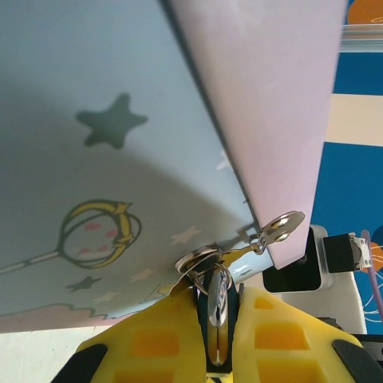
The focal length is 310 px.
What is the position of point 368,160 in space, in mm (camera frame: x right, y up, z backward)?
(367, 64, -623)

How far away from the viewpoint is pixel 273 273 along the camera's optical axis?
20.2cm

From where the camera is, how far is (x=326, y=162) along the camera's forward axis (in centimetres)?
65.0

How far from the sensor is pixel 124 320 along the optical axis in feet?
0.243

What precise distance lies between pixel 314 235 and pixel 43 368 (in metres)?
0.178

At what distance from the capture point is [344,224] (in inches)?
24.44

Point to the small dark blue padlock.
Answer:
[219, 307]

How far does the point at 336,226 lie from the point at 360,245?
47.8cm

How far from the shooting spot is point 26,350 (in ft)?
0.579

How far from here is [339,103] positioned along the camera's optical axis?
0.660 m

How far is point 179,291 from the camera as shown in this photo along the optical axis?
0.089 m

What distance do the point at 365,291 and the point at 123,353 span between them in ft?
2.144

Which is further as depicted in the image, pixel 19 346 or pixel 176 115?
pixel 19 346

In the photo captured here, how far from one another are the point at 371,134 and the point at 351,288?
550 millimetres

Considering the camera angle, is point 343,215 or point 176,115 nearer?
point 176,115

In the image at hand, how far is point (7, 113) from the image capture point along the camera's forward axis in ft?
0.127

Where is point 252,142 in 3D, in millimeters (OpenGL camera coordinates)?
(12, 10, -62)

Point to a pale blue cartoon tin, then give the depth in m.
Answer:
(77, 159), 0.048 m
